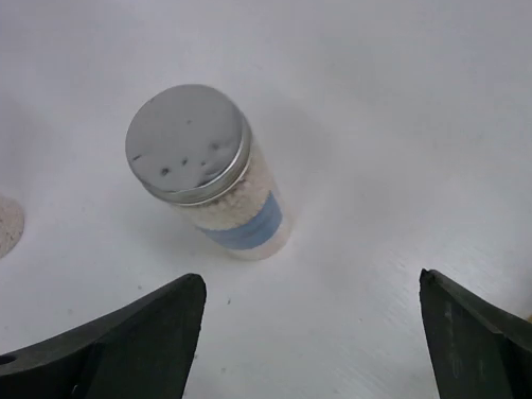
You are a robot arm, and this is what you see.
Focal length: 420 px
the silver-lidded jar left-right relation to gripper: Left
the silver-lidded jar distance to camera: 19.1 centimetres
